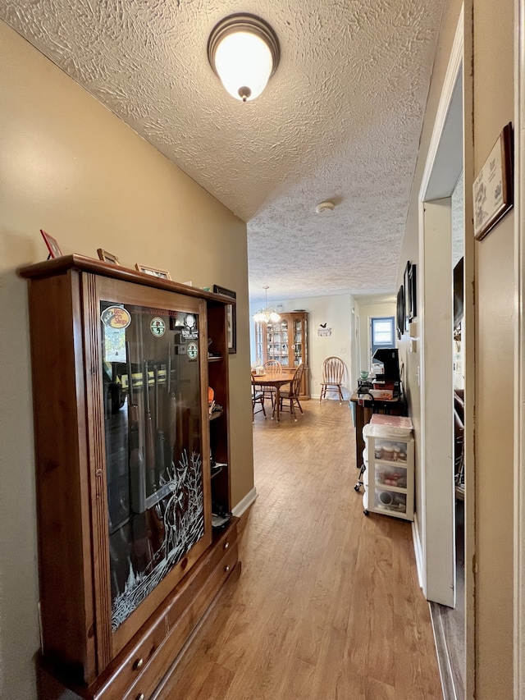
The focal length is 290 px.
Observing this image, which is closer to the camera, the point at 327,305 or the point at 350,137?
the point at 350,137

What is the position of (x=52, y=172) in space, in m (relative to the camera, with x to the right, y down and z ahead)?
(-0.78, -0.66, 1.07)

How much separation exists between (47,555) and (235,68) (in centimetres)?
178

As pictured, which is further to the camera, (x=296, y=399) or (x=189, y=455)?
(x=296, y=399)

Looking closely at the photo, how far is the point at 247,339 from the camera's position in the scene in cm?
254

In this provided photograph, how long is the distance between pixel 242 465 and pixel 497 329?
7.13 ft

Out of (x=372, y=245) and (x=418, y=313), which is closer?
(x=418, y=313)

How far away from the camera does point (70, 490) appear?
2.89 ft

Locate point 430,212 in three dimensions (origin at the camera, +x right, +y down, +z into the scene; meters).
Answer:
(0.85, -0.70, 1.45)

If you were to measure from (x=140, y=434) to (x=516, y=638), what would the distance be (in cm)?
113

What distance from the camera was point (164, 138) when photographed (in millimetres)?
1490

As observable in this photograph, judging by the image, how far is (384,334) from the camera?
830 cm

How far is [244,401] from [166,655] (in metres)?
1.54

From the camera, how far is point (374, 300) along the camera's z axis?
7.72 m

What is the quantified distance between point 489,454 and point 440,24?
1396 mm

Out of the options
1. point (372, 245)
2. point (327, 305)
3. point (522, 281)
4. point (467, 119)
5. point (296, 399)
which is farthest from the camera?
point (327, 305)

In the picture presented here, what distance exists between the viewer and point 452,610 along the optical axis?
142 centimetres

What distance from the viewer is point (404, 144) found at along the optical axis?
162 cm

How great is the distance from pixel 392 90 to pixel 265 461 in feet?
10.6

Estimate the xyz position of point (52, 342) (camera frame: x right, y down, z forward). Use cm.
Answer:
(-66, -2, 90)

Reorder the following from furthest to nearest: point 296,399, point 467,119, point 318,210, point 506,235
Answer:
1. point 296,399
2. point 318,210
3. point 467,119
4. point 506,235

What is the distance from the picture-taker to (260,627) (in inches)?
54.0

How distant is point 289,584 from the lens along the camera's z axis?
1.62 metres
